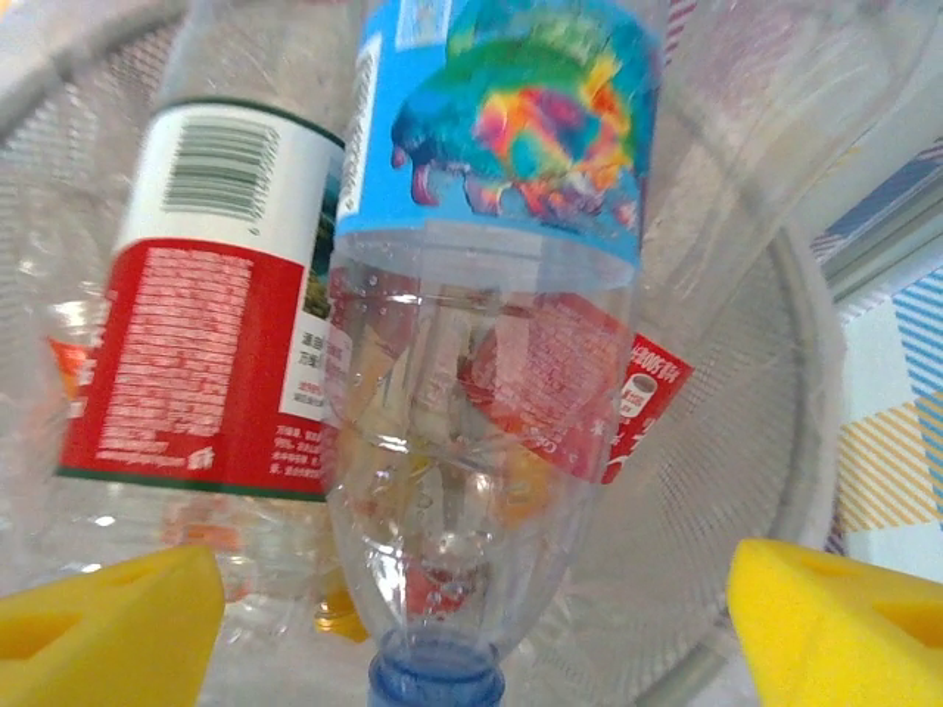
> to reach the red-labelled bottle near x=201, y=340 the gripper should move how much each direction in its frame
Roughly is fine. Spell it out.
six centimetres left, two centimetres up and four centimetres forward
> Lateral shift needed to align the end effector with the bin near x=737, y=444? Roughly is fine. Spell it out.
nine centimetres right
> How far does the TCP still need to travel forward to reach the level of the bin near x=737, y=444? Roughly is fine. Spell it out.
nine centimetres
